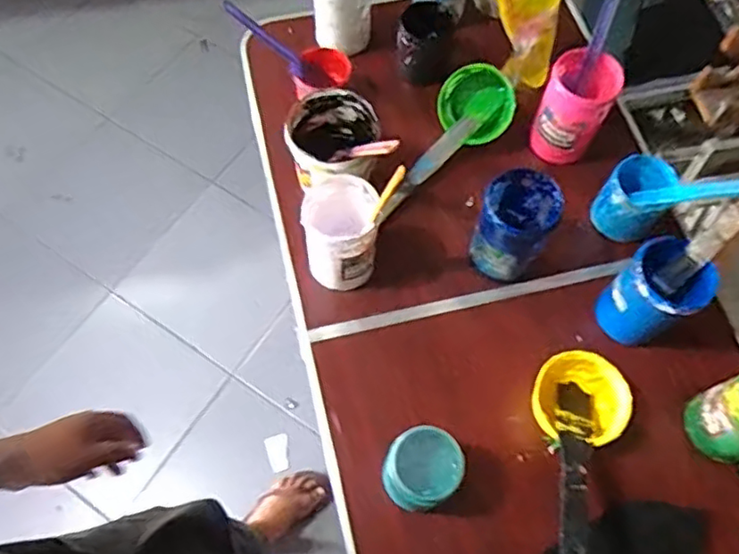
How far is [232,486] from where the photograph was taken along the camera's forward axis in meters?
1.391

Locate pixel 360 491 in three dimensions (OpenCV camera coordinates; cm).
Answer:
(-1.2, 26.2, 77.5)

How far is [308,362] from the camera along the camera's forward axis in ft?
2.732

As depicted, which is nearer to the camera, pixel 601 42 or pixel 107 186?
pixel 601 42

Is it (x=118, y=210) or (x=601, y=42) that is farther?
(x=118, y=210)

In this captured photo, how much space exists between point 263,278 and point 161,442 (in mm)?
483

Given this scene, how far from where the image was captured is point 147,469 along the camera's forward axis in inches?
57.81

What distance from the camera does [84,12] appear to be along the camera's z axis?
1853 millimetres

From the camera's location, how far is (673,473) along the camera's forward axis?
31.60 inches

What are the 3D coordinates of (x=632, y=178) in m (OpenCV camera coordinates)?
(0.380, -0.143, 0.904)

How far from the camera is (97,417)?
627 mm

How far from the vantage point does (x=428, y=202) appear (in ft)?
3.075

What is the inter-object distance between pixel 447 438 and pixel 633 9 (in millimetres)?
1191

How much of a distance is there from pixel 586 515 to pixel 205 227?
1.249 m

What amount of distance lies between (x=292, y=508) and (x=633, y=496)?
2.576 ft

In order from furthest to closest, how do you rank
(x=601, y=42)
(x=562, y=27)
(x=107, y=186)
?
(x=107, y=186)
(x=562, y=27)
(x=601, y=42)

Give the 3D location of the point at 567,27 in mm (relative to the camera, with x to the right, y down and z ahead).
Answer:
(314, -398, 990)

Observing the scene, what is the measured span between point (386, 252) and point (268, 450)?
0.727 meters

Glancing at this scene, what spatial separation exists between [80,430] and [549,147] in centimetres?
73.7

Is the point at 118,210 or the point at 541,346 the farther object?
the point at 118,210

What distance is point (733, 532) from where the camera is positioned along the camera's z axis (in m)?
0.766

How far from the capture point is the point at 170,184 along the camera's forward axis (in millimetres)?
1767

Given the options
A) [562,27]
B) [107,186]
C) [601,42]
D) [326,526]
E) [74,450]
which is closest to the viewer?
[74,450]
